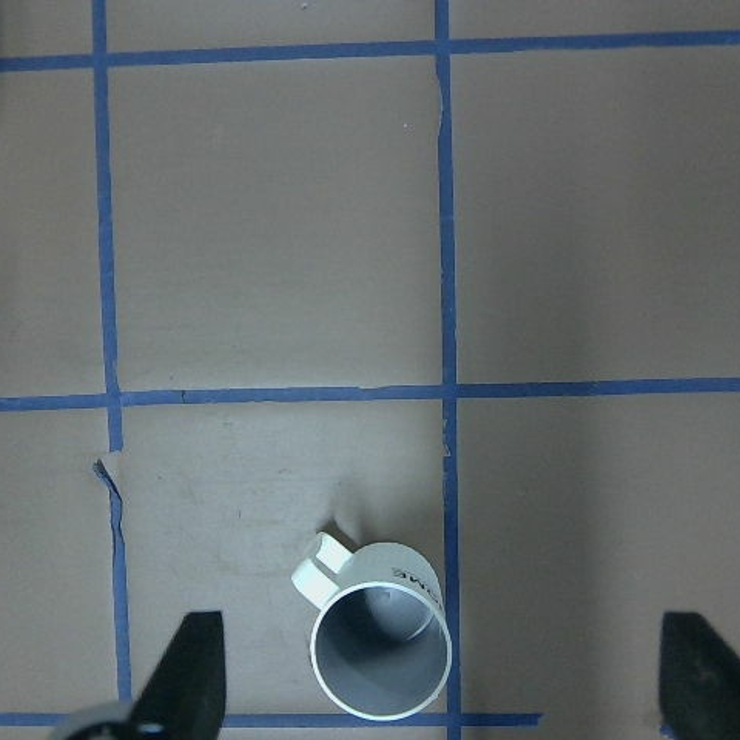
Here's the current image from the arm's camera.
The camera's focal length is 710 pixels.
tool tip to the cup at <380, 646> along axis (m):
0.334
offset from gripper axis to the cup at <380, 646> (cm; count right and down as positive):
-1.6, 17.8
